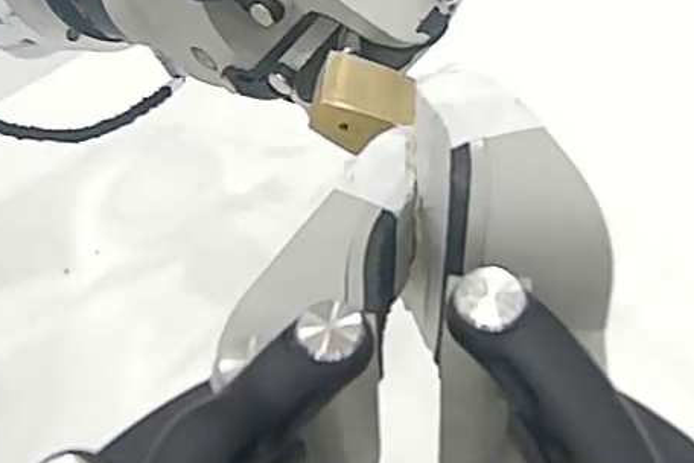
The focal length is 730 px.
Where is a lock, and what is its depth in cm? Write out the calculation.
Position in the image: (358, 102)
Opposite edges: (347, 152), (379, 64)
Span in pixels = sqrt((379 - 347)^2 + (152 - 64)^2) = 94 px
True span ≈ 2.4 cm
Depth = focal length * true span / span in pixels = 730 * 2.4 / 94 = 18.6 cm
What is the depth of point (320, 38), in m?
0.226
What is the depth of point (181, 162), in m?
0.475
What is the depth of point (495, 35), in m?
0.473
